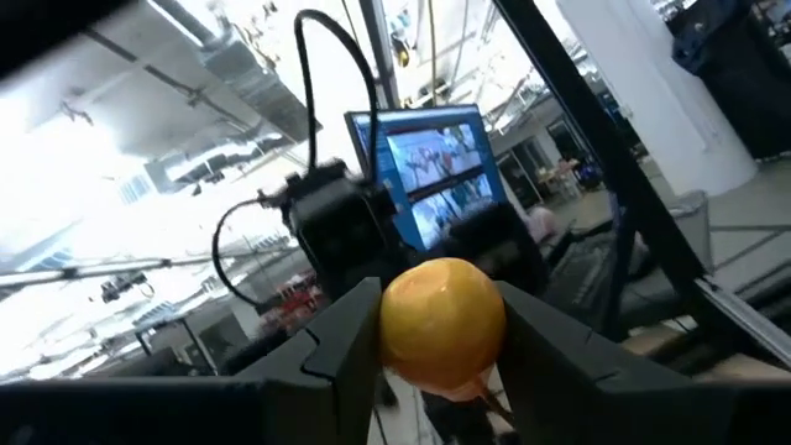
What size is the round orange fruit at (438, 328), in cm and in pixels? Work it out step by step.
Physical span ≈ 3.0 cm
Edges: (413, 383), (469, 263)
Apparent span = sqrt((469 - 413)^2 + (383 - 263)^2) = 132 px
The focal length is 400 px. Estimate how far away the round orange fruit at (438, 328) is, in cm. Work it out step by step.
Distance = focal length * physical span / apparent span = 400 * 3.0 / 132 = 9.1 cm
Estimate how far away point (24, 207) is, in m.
3.18
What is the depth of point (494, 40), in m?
4.47
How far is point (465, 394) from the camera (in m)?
0.09
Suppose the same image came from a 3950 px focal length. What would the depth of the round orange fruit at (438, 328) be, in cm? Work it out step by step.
Distance = focal length * physical span / apparent span = 3950 * 3.0 / 132 = 89.8 cm
